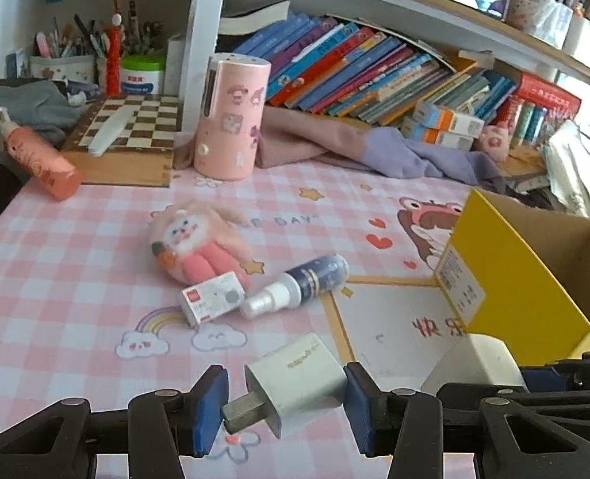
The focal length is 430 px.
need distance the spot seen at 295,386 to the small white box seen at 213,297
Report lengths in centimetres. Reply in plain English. It comes to 22.6 centimeters.
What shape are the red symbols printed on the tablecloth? Heart
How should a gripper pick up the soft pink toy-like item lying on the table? Grip it gently around its middle so the soft body isn't crushed or torn.
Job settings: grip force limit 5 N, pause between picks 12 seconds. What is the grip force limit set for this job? 5 N
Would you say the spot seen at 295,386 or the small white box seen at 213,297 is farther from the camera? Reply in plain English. The small white box is further.
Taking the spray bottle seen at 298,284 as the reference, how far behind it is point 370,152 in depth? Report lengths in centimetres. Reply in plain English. I'd say 31.8 centimeters.
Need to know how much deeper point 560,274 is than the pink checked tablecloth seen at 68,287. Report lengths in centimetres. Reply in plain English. Estimated 16.6 centimeters.
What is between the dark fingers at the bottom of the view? A pale, white-greenish blocky object
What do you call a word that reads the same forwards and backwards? A palindrome
